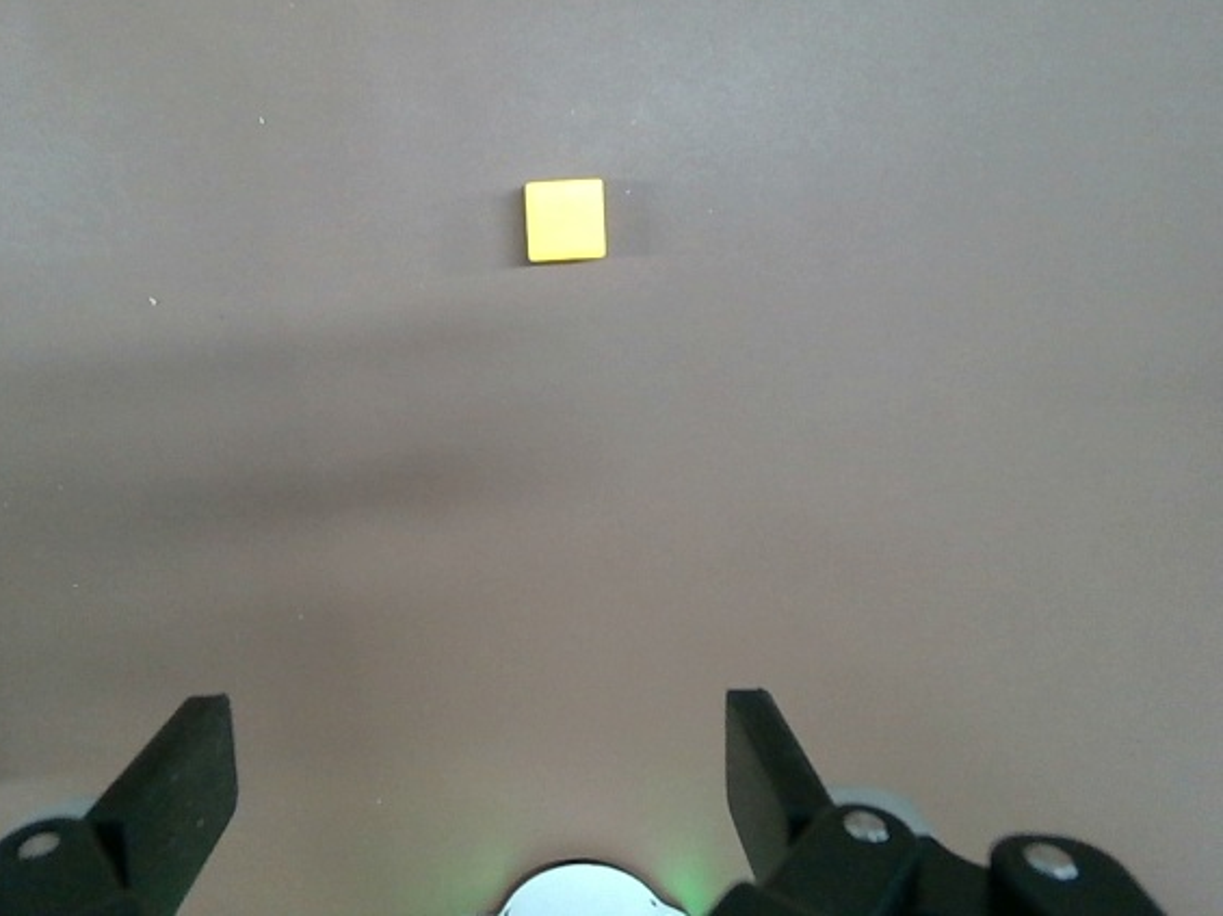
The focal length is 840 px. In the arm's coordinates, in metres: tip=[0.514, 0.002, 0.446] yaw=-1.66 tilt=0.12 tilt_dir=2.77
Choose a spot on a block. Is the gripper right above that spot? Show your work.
Block: pixel (566, 211)
Spot straight below the gripper: (534, 341)
Gap right in the image: about 0.022 m
Gap up in the image: about 0.091 m
Image right, in the arm's axes = (cos(yaw), sin(yaw)) = (cos(-1.66), sin(-1.66)) = (-0.089, -0.996)
Image up, in the arm's axes = (-sin(yaw), cos(yaw)) = (0.996, -0.089)
Move = gap right * image right + gap up * image up = 0.022 * (-0.089, -0.996) + 0.091 * (0.996, -0.089) = (0.089, -0.030) m
Goal = tip + move = (0.514, 0.002) + (0.089, -0.030) = (0.603, -0.028) m
Length of the move = sqrt(0.089^2 + (-0.030)^2) = 0.094 m
Lined up (within 0.02 m)? 0.094 >= 0.02, so no
